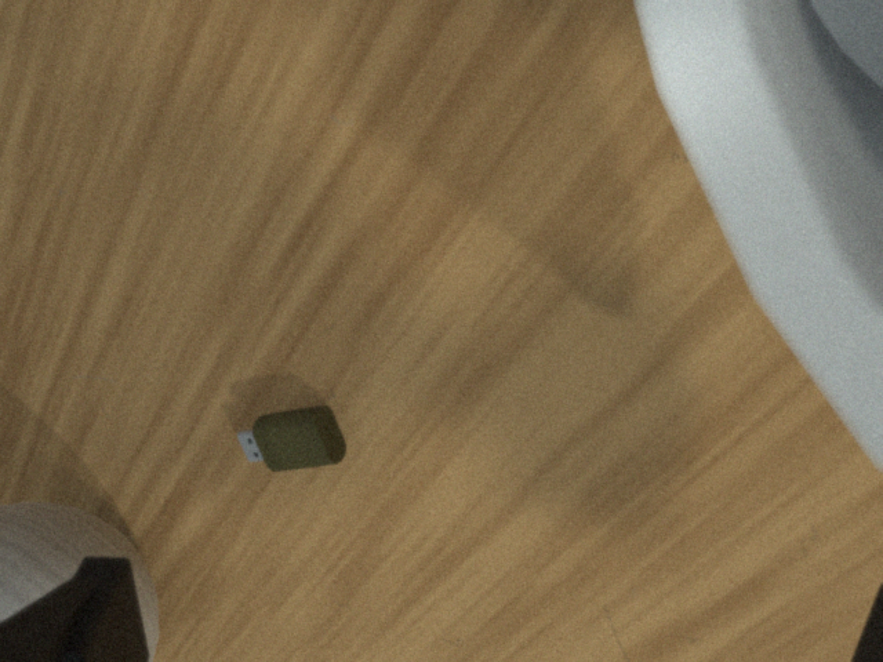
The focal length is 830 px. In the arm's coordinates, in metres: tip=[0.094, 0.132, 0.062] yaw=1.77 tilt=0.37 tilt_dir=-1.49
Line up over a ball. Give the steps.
Ball: pixel (55, 555)
Spot straight below the gripper: (589, 420)
Error right in the image ≈ -0.116 m
Error up in the image ≈ -0.049 m
Image right, in the arm's axes = (cos(yaw), sin(yaw)) = (cos(1.77), sin(1.77)) = (-0.198, 0.980)
Image up, in the arm's axes = (-sin(yaw), cos(yaw)) = (-0.980, -0.198)
Move = error right × image right + error up × image up = -0.116 × (-0.198, 0.980) + (-0.049) × (-0.980, -0.198) = (0.071, -0.104) m
Goal = tip + move = (0.094, 0.132) + (0.071, -0.104) = (0.165, 0.028) m
Length of the move = √(0.071² + (-0.104)²) = 0.126 m
Already lined up (within 0.02 m)? 0.126 ≥ 0.02, so no
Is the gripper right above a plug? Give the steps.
Plug: pixel (294, 439)
Spot straight below the gripper: (589, 420)
Error right in the image ≈ -0.064 m
Error up in the image ≈ -0.017 m
Image right, in the arm's axes = (cos(yaw), sin(yaw)) = (cos(1.77), sin(1.77)) = (-0.198, 0.980)
Image up, in the arm's axes = (-sin(yaw), cos(yaw)) = (-0.980, -0.198)
Move = error right × image right + error up × image up = -0.064 × (-0.198, 0.980) + (-0.017) × (-0.980, -0.198) = (0.029, -0.059) m
Goal = tip + move = (0.094, 0.132) + (0.029, -0.059) = (0.123, 0.073) m
Length of the move = √(0.029² + (-0.059)²) = 0.066 m
Lined up (within 0.02 m)? 0.066 ≥ 0.02, so no
